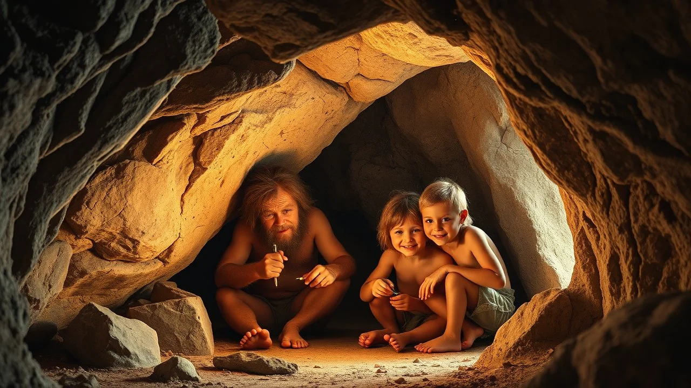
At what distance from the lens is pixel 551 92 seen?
201 centimetres

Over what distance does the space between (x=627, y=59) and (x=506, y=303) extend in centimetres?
324

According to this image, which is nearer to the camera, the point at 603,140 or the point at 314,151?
the point at 603,140

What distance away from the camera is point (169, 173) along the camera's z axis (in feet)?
12.7

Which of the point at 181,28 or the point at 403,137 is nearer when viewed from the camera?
the point at 181,28

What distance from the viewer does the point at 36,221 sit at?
2.25m

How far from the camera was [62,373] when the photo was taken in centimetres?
324

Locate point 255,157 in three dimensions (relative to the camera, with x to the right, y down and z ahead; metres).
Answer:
(-0.66, -0.27, 4.64)

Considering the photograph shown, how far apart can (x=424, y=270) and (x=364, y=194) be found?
4.80 feet

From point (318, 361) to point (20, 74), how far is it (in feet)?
9.10

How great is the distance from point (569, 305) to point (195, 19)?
226 cm

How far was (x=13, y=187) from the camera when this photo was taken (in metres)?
1.99

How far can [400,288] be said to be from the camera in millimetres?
5051

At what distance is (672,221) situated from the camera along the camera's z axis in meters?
2.04

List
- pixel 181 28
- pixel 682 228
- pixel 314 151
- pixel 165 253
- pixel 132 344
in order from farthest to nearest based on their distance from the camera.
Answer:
pixel 314 151, pixel 165 253, pixel 132 344, pixel 181 28, pixel 682 228

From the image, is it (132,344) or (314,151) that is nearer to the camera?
(132,344)

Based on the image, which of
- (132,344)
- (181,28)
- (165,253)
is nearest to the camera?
(181,28)

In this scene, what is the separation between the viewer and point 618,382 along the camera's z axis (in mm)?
1465

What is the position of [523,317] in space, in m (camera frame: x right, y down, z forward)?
(0.96, 0.67, 3.41)

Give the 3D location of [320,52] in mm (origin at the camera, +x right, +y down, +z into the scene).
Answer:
(-162, -935, 4172)

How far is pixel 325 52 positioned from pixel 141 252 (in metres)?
1.75

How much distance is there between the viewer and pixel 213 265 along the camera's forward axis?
6.79 m

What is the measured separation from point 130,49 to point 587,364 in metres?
1.72
